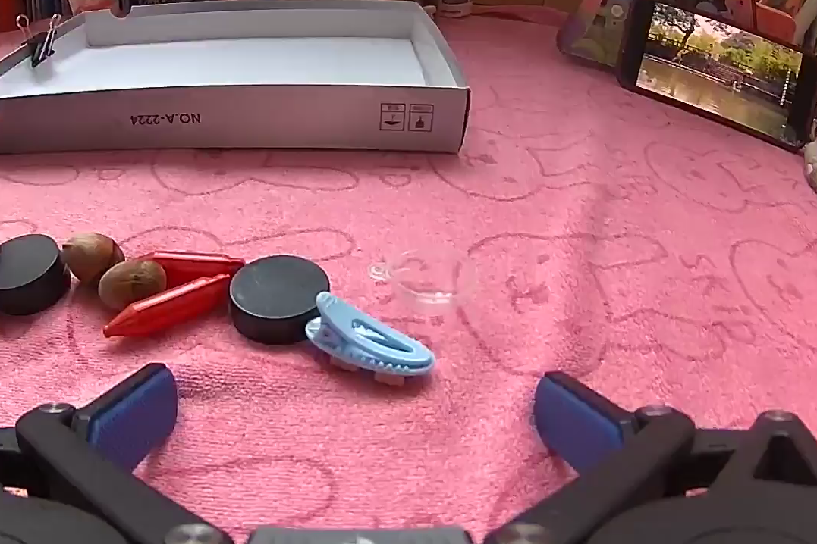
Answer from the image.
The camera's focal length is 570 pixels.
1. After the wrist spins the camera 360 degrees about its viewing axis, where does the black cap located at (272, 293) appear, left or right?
left
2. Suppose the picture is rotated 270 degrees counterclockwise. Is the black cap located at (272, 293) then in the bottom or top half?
top
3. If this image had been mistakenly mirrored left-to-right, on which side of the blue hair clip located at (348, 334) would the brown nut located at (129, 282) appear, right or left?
right
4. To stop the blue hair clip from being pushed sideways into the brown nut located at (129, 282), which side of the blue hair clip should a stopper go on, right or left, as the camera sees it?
left
